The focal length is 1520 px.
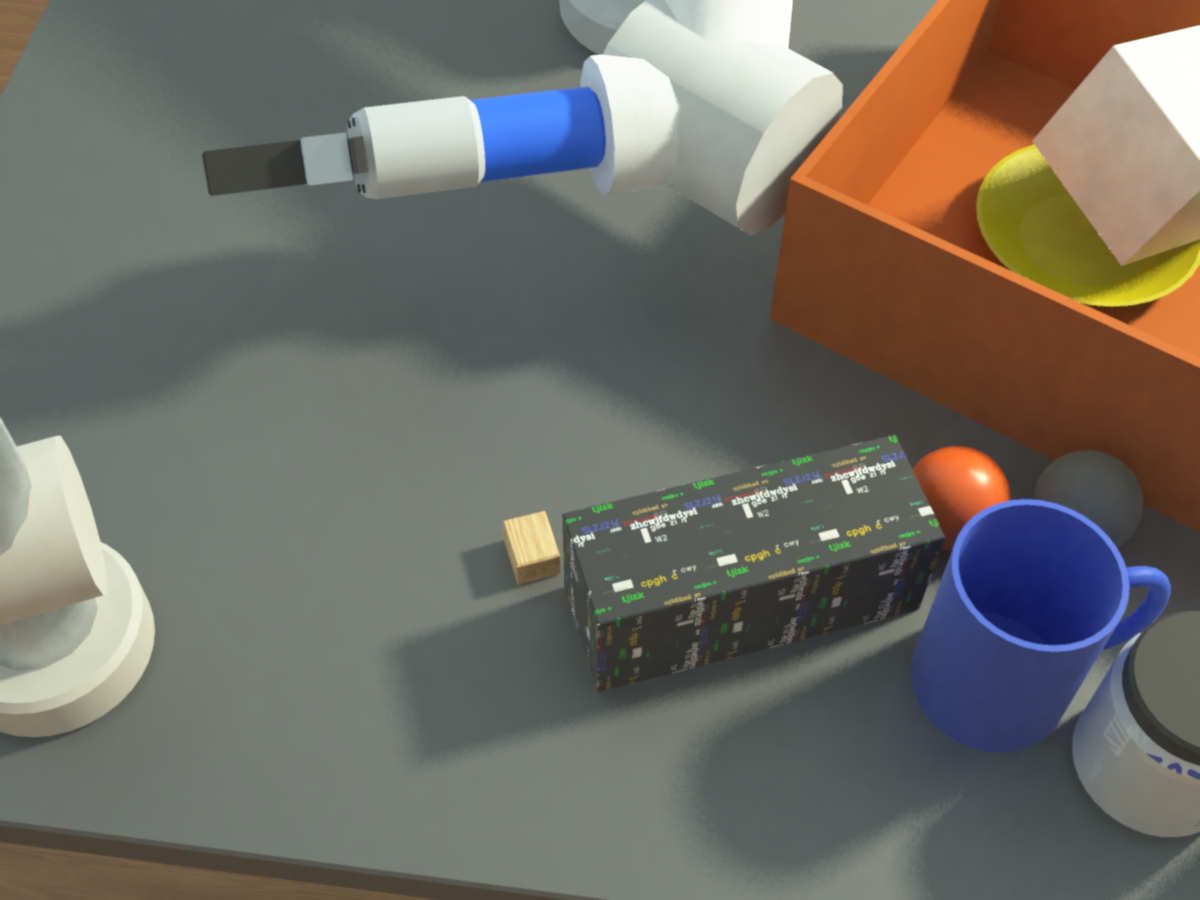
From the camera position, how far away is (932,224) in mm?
977

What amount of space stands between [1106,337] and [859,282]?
143 mm

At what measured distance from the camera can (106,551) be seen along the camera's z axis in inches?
31.39

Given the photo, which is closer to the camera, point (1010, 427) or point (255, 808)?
point (255, 808)

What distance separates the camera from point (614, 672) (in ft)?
2.549

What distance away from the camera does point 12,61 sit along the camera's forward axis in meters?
2.458

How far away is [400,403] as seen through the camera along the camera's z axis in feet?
2.942

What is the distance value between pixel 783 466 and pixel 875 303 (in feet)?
0.464

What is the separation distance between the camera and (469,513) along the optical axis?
85.3 cm

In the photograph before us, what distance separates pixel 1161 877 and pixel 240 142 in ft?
2.348

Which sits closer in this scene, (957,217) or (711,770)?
(711,770)

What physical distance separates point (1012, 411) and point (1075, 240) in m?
0.162

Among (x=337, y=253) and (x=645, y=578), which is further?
(x=337, y=253)

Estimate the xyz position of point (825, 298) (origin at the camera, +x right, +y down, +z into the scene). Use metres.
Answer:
(0.132, -0.089, 0.891)

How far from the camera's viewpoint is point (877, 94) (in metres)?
0.884

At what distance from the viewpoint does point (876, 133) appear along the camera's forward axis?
92.2cm

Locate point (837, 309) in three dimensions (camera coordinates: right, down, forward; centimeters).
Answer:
(13.9, -8.2, 89.2)
